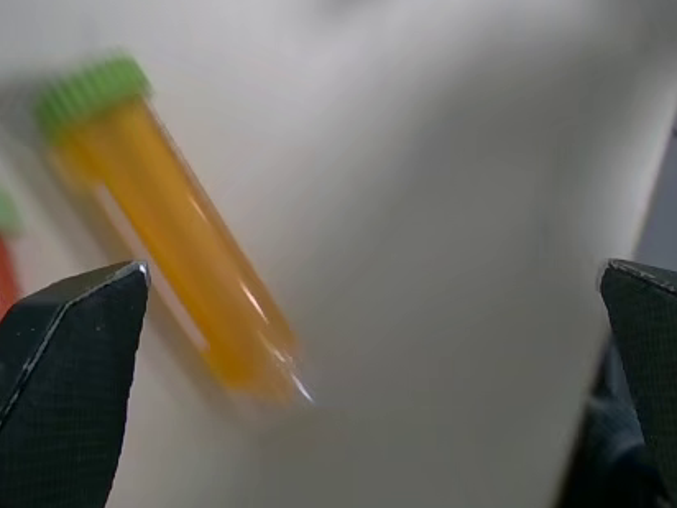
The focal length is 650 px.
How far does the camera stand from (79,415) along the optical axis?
74 millimetres

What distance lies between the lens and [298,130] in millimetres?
235

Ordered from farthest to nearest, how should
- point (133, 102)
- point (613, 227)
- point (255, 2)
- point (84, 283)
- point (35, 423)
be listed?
point (613, 227), point (255, 2), point (133, 102), point (84, 283), point (35, 423)

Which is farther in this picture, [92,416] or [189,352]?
[189,352]

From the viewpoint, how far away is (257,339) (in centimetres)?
19.9

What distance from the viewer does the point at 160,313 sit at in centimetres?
19.5

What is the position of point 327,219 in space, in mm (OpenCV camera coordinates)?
(-4, -13, 233)

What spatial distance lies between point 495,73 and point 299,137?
0.366 ft

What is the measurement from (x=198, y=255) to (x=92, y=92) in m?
0.055

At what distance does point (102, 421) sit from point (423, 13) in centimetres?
24.4

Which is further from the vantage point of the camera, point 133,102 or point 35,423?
point 133,102

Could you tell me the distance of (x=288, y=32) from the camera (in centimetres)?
24.2

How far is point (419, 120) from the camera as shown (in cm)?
26.5

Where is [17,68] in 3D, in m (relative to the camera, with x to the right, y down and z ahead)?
(-0.097, -0.056, 0.189)

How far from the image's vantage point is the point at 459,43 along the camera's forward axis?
28.7 cm

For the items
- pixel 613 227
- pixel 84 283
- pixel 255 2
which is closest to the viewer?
pixel 84 283

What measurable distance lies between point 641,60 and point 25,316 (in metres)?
0.370

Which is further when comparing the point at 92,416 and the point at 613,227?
the point at 613,227

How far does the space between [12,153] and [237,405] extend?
10.1 cm

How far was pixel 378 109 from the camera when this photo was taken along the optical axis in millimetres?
256

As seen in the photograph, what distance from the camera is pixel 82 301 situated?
0.077 m

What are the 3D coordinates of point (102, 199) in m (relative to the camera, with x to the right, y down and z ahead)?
(-0.072, -0.017, 0.193)
